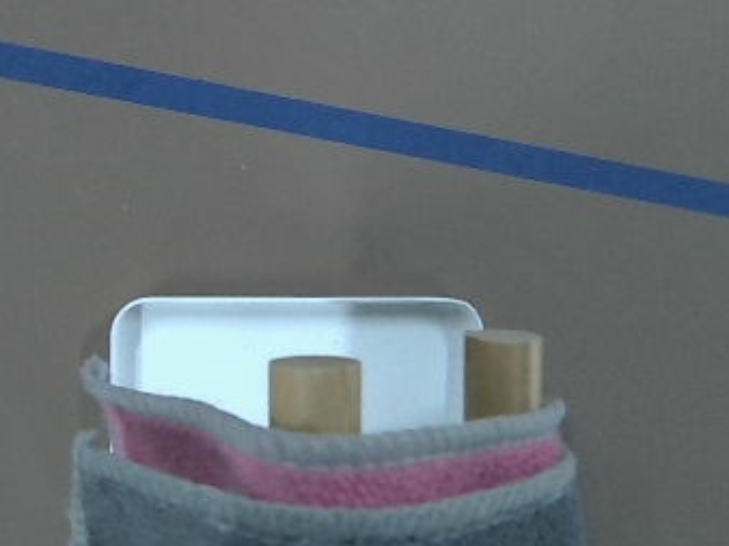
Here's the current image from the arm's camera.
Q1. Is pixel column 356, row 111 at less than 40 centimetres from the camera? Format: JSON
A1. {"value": true}

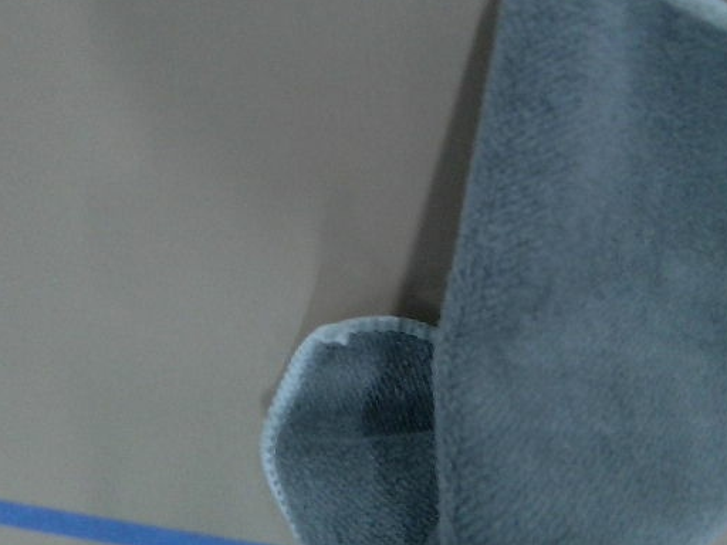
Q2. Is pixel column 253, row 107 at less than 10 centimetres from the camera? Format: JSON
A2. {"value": false}

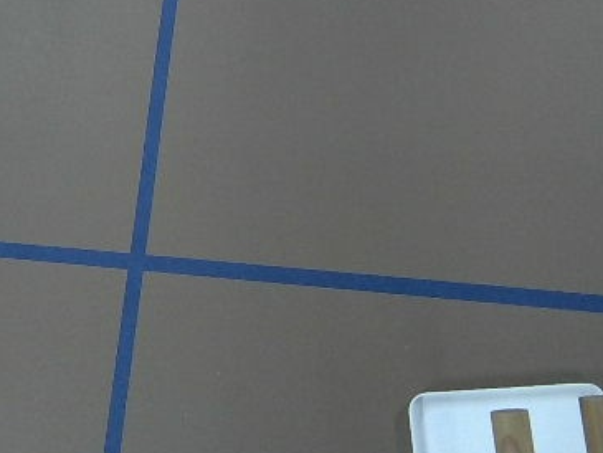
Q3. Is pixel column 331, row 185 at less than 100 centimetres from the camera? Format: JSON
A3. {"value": true}

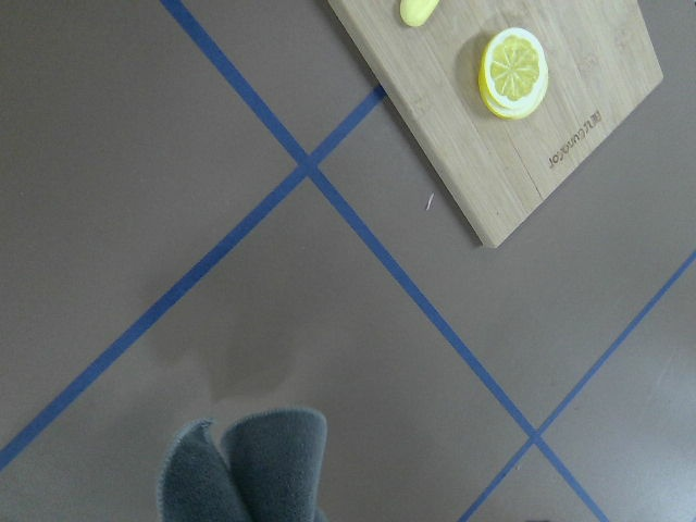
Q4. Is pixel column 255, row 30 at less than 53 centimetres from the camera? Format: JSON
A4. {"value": true}

